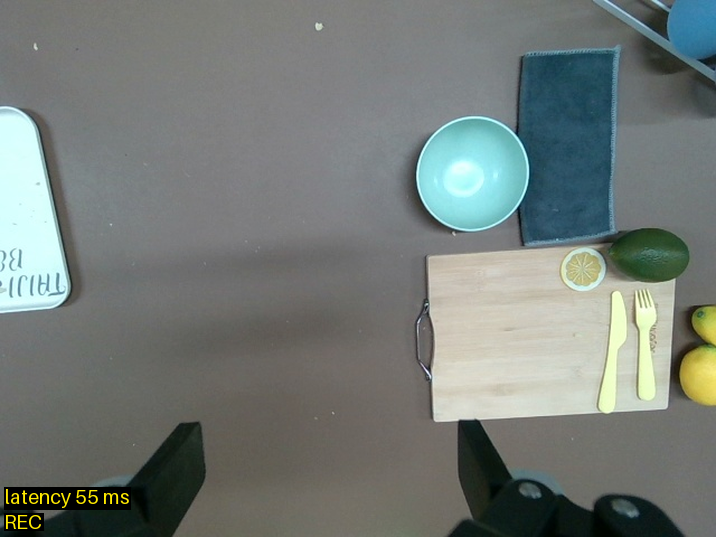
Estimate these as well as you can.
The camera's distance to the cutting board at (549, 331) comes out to 587 mm.
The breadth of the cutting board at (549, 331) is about 328 mm.
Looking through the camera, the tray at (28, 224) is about 572 mm away.
